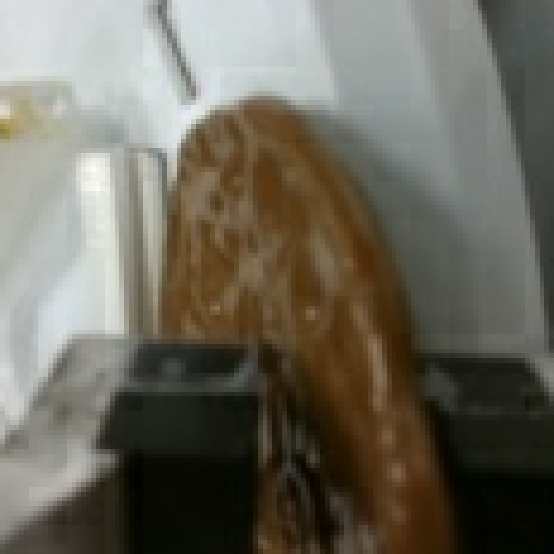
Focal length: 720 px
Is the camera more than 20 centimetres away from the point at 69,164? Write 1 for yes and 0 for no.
0

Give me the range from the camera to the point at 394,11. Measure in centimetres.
6.4 centimetres

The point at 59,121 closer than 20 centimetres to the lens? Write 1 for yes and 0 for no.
1

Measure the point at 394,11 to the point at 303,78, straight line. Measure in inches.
0.4 inches

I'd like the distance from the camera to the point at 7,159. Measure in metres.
0.103 metres

